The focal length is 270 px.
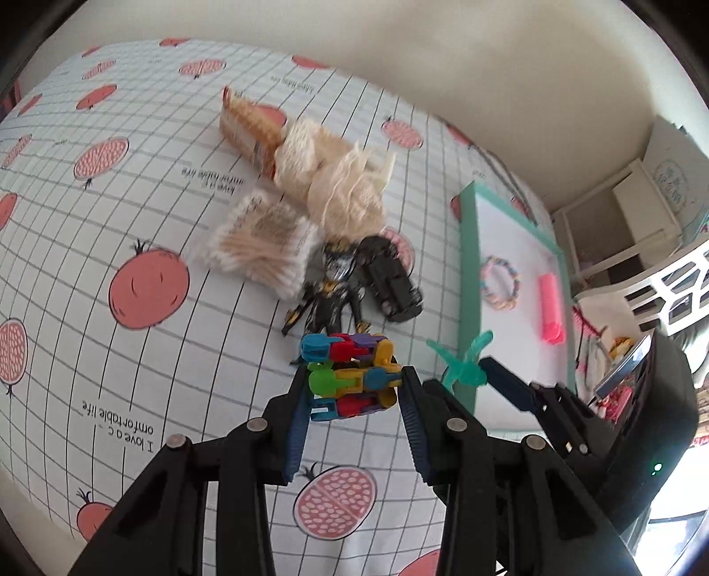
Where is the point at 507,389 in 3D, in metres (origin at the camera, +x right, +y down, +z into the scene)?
(0.110, 0.060, 0.167)

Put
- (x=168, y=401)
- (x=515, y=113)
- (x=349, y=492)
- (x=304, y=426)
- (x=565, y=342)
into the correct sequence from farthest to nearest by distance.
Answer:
(x=515, y=113) > (x=565, y=342) > (x=349, y=492) > (x=168, y=401) > (x=304, y=426)

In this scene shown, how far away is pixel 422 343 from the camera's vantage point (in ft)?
0.773

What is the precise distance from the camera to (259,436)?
7.1 cm

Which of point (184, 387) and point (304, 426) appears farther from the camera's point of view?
point (184, 387)

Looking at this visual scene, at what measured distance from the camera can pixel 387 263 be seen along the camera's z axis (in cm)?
21.5

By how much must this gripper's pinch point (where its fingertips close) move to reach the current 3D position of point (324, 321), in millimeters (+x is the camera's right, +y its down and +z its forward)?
(-18, -24, 46)

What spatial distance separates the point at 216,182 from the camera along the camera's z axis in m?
0.202

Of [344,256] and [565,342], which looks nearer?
[344,256]

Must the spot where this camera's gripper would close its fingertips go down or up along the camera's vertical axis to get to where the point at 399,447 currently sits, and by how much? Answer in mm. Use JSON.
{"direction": "down", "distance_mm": 82}

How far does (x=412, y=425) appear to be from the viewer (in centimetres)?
9.4

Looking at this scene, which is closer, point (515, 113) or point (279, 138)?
point (279, 138)

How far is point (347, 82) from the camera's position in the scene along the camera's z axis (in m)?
0.322

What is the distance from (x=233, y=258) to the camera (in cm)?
16.8

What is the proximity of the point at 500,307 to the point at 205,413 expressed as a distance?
0.302 meters

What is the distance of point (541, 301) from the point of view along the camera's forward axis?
13.12 inches

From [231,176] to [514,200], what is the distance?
1.465 feet

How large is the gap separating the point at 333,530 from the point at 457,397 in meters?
0.157

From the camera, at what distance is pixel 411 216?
276 millimetres

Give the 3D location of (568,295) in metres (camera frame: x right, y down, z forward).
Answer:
(0.343, -0.015, 0.334)

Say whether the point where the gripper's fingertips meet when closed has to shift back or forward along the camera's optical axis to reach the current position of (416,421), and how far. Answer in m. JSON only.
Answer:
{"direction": "back", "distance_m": 0.042}

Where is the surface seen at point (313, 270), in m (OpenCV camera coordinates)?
(-0.029, -0.025, 0.196)

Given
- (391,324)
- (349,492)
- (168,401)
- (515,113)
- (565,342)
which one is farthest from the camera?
(515,113)

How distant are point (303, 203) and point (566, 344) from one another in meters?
0.406

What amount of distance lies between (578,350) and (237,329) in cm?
52.8

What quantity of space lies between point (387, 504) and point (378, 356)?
0.526ft

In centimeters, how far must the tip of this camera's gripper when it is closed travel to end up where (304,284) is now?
8.4
